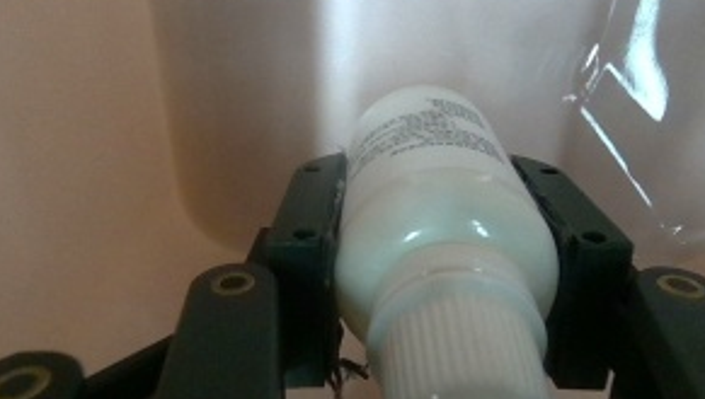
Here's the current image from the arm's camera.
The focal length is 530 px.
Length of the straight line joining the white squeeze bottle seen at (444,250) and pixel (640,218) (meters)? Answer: 0.089m.
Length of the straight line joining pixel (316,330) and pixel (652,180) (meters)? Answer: 0.097m.
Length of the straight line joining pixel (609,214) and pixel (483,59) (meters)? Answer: 0.054m.
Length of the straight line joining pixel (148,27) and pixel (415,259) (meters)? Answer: 0.085m.
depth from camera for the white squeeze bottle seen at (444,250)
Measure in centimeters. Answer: 7.0cm.
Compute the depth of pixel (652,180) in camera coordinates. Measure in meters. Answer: 0.128m.
